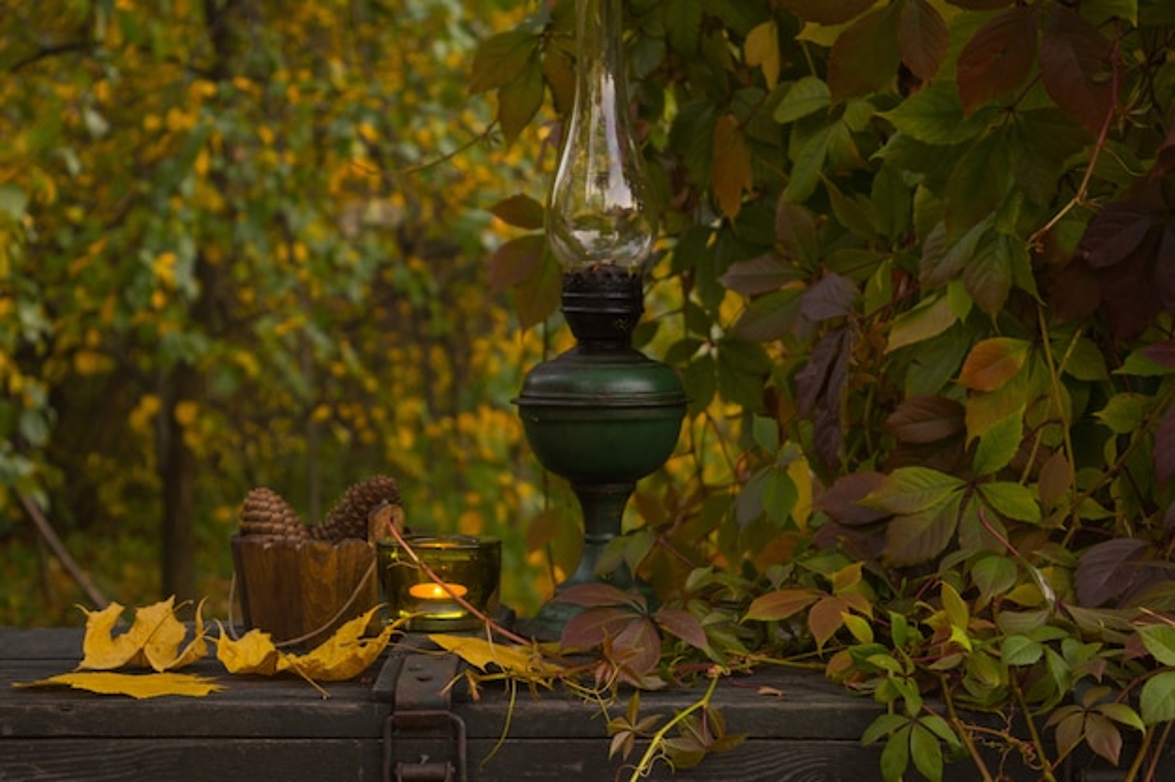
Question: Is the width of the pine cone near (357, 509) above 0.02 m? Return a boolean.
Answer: true

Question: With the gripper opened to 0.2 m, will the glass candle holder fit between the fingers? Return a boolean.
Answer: true

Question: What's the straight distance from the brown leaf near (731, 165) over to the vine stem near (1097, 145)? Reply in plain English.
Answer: roughly 0.39 m

